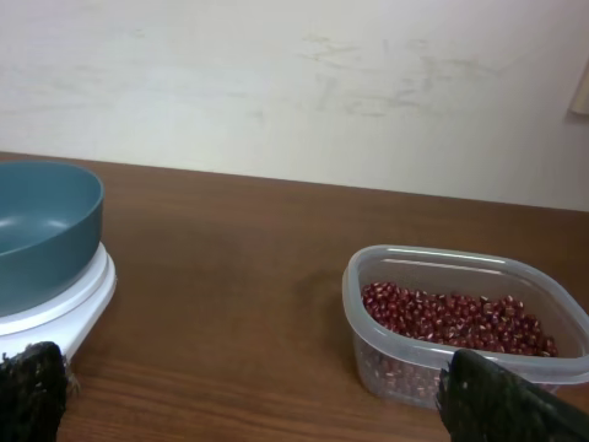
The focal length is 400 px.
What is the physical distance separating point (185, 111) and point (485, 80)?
1.371ft

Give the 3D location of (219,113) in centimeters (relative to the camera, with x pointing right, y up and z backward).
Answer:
(-11.3, 16.0, -58.7)

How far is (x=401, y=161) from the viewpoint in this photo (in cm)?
60.7

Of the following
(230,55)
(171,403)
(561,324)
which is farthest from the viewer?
(230,55)

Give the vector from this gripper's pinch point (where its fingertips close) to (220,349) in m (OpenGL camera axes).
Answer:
(-0.051, -0.069, -0.223)

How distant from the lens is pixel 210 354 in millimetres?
313

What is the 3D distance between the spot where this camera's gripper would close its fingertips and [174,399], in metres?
0.21

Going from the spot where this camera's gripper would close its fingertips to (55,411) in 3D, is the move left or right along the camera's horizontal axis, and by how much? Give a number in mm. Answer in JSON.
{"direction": "left", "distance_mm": 46}

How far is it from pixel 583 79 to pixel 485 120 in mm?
118

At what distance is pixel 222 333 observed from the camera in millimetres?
333

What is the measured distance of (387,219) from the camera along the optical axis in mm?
544

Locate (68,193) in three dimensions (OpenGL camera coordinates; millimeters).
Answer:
(-212, 26, -354)

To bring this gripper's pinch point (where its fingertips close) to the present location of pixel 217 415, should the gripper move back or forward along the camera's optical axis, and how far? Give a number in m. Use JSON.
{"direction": "forward", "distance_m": 0.172}

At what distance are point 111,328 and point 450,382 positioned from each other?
299mm

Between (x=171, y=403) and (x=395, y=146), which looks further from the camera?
(x=395, y=146)

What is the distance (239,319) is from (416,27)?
16.88 inches

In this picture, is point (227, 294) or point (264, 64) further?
point (264, 64)

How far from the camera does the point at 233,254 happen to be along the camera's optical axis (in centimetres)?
43.6

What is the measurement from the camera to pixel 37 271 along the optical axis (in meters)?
0.25

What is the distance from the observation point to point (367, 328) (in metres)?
0.25

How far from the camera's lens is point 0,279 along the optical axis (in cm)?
23.7

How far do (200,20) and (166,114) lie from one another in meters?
0.14

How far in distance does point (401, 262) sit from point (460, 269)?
0.05 metres

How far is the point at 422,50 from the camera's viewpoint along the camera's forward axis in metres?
0.54

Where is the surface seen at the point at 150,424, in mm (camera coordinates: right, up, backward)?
(-95, -135, -255)

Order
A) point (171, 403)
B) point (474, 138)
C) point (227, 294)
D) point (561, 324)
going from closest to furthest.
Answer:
point (171, 403), point (561, 324), point (227, 294), point (474, 138)
